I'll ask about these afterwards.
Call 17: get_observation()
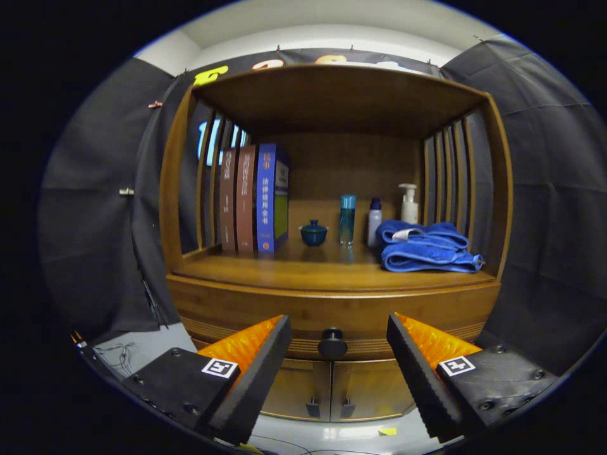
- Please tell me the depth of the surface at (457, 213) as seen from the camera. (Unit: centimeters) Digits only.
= 35.0
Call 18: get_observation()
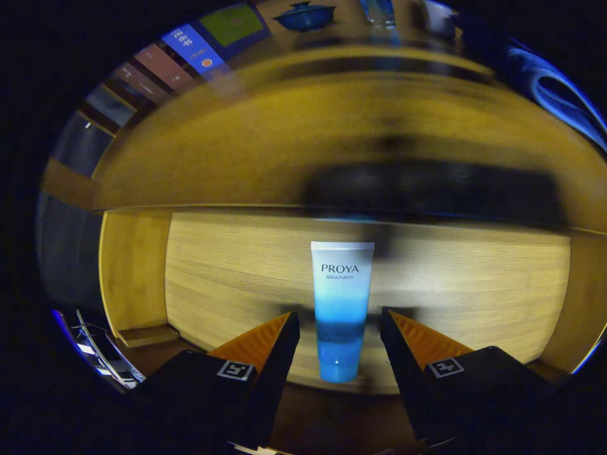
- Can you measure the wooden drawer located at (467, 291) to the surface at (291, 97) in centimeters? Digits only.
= 18.4
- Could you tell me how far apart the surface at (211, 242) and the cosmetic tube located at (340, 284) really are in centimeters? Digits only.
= 14.6
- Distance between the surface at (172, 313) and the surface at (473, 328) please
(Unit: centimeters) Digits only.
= 32.9
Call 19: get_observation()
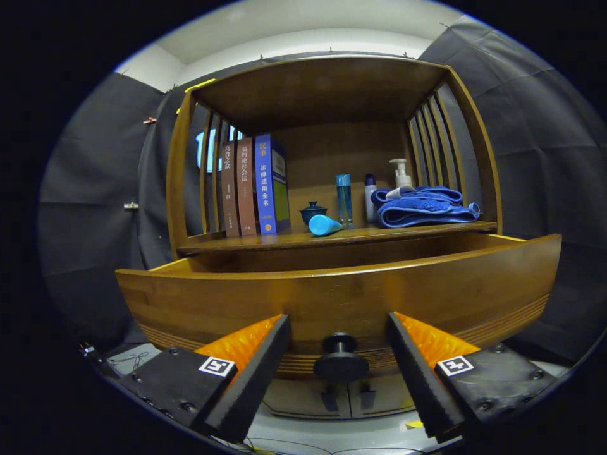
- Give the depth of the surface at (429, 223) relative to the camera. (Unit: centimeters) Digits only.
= 30.0
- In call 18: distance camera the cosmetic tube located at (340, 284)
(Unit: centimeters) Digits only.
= 12.4
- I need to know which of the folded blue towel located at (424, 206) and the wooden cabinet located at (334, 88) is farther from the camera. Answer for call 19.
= wooden cabinet
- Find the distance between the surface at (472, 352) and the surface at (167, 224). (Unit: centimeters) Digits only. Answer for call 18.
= 31.5
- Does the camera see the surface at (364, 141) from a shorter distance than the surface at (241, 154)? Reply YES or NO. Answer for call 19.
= NO
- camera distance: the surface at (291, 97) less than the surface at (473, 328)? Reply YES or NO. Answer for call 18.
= YES
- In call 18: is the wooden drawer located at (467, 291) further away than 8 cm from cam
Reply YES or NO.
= YES
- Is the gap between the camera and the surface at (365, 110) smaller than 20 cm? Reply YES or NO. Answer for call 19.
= NO
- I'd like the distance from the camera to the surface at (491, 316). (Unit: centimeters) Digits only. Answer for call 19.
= 11.6
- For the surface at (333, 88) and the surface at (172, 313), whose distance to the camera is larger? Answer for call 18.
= surface at (172, 313)
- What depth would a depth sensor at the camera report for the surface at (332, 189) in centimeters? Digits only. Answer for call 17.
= 57.6
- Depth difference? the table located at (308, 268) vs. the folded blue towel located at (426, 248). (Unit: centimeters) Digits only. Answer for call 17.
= 5.7
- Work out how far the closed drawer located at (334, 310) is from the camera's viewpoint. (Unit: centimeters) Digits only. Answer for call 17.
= 25.1
